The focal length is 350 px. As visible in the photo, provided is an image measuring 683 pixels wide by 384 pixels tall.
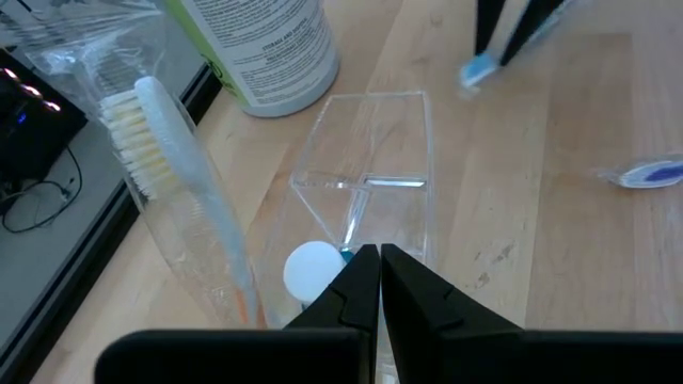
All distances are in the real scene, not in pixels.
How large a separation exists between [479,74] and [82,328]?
0.355 metres

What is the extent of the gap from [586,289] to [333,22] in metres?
0.326

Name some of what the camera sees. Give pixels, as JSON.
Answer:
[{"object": "clear plastic cup", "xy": [368, 203]}, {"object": "wrapped white-bristled toothbrush", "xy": [171, 160]}, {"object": "white cap", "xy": [314, 269]}]

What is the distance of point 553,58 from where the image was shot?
0.857ft

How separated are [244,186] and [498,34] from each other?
227 mm

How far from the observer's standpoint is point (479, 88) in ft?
0.875

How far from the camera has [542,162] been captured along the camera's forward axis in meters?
0.221

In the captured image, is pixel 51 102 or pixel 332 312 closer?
pixel 332 312

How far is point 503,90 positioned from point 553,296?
15.4cm

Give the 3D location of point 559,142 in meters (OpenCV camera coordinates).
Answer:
(0.142, -0.035, 0.226)

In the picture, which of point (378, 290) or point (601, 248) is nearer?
point (378, 290)

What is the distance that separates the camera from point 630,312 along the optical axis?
170 millimetres

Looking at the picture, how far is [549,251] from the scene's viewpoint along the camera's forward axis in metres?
0.194

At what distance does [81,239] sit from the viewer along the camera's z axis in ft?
0.908

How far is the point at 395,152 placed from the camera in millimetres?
257

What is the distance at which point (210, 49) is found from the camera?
254 millimetres

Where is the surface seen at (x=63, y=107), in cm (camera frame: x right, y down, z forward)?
(-157.9, -49.7, 192.3)

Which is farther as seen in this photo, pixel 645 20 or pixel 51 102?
pixel 51 102
